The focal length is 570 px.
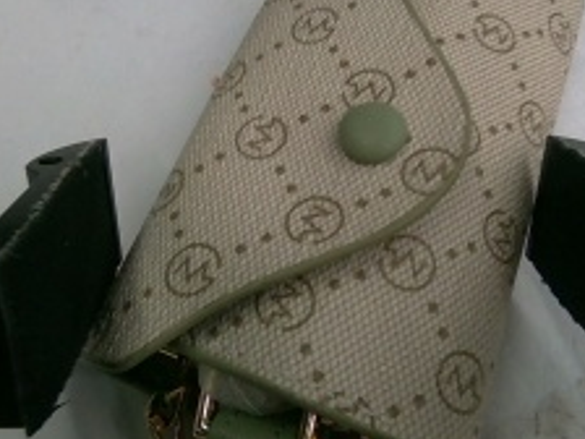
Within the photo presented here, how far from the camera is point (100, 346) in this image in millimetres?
79

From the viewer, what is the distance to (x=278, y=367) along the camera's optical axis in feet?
0.245

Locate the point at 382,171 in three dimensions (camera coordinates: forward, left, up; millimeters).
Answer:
(81, -13, 7)

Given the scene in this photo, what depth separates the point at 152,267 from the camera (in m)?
0.083

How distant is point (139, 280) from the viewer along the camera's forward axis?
78 mm

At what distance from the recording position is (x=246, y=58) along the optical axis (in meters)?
0.099

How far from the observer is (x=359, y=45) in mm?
92

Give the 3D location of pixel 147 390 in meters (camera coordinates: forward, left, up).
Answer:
(0.093, 0.024, -0.028)

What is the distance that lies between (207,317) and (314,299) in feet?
0.048

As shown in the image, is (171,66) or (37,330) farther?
(171,66)

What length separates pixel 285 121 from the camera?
3.44 inches

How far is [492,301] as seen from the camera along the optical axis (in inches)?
3.26

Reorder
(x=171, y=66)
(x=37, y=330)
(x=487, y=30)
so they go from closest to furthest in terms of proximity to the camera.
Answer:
1. (x=37, y=330)
2. (x=487, y=30)
3. (x=171, y=66)

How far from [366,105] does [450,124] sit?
1.2 centimetres

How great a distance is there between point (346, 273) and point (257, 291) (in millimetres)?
12

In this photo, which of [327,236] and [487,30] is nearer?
[327,236]

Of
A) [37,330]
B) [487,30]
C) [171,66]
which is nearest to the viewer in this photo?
[37,330]

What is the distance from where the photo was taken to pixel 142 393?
94mm

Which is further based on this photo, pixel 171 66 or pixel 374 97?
pixel 171 66

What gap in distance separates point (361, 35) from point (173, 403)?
0.222 feet

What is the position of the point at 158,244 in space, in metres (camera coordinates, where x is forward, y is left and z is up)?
(0.083, 0.020, -0.004)

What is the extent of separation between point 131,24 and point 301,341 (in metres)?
0.098

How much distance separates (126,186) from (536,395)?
0.086m
